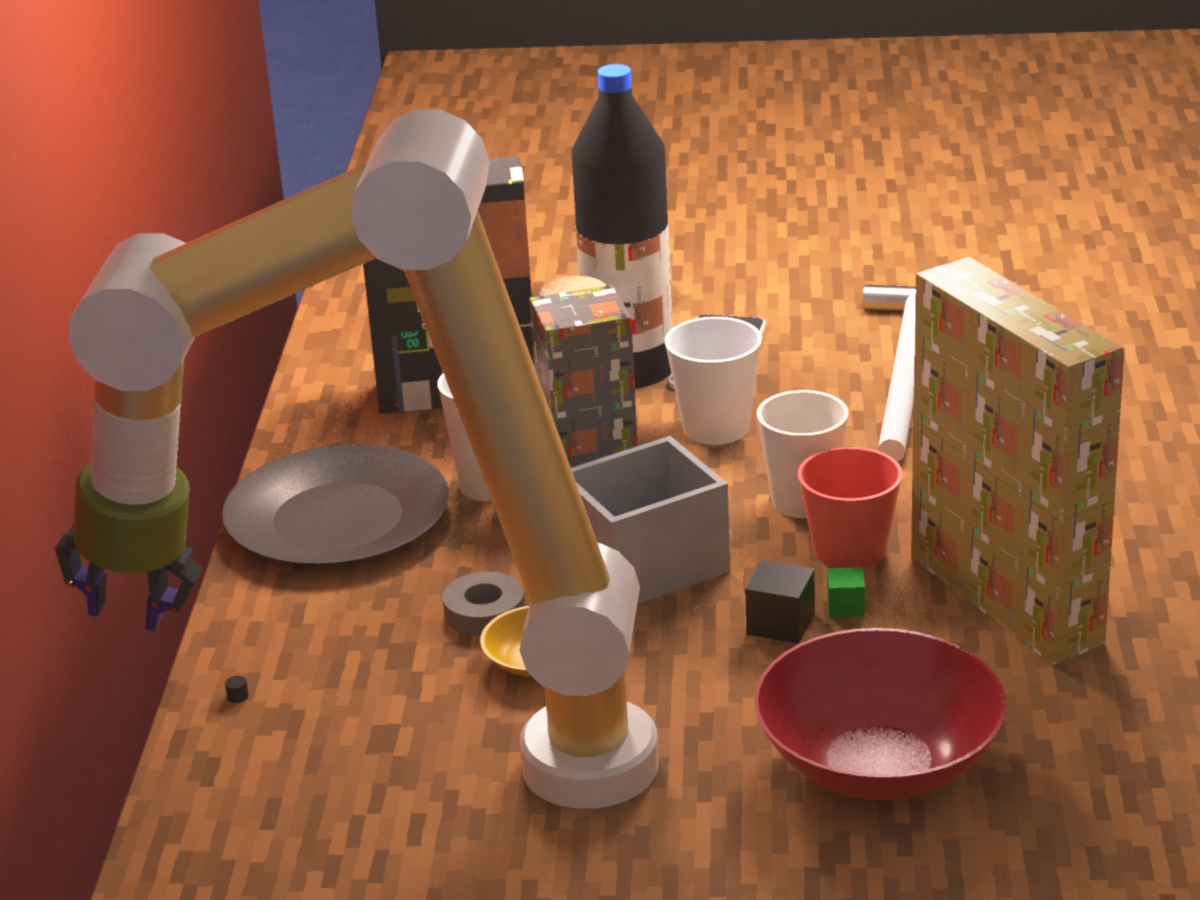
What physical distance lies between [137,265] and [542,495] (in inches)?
12.56

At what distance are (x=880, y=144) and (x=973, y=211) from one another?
0.691ft

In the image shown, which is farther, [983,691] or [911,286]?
[911,286]

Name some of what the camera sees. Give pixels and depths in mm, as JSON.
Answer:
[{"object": "cube", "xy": [845, 592], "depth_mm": 2015}]

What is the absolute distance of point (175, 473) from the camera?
1765 millimetres

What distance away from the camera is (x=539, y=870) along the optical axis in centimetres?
177.0

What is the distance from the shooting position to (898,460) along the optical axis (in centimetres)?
223.2

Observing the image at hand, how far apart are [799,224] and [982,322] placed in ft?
2.625

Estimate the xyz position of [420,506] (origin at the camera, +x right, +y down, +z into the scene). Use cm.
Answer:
(-16.0, 5.0, 219.1)

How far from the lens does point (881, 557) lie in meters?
2.096

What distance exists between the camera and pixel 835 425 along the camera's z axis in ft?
6.948

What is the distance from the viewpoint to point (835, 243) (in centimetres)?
263.6

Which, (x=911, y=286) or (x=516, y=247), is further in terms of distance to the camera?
(x=911, y=286)

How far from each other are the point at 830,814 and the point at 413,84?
1.531 metres

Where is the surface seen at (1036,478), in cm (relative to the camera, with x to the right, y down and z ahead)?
(33.7, 2.2, 189.6)

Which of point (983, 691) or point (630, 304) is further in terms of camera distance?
point (630, 304)

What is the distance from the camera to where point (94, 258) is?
2403 millimetres

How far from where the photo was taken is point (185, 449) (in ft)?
9.052
